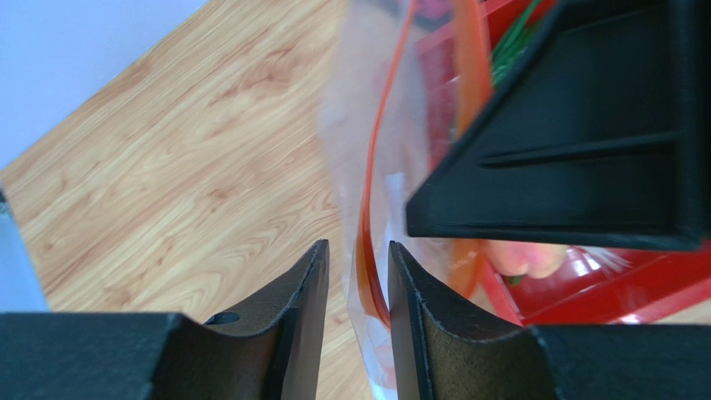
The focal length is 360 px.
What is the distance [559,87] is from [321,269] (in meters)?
0.085

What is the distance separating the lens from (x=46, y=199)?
0.504m

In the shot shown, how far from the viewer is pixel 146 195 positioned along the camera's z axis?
46.7 cm

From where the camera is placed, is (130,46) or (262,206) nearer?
(262,206)

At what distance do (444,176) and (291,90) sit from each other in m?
0.363

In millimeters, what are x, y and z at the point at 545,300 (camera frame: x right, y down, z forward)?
(178, 94, 345)

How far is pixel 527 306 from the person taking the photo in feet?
1.140

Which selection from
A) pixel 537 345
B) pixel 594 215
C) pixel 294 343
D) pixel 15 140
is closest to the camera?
pixel 537 345

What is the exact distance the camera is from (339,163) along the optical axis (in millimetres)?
414

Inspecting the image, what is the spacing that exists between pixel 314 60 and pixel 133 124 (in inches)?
10.46

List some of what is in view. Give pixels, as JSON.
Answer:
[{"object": "zipper", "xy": [367, 266]}]

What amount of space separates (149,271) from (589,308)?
486 mm

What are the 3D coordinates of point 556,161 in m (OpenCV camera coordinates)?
(0.053, -0.011, 0.098)

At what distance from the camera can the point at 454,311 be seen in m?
0.078

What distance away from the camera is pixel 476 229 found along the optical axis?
112mm

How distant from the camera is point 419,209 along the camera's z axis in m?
0.124

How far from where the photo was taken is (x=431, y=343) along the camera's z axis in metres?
0.054

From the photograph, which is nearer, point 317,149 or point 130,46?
point 317,149
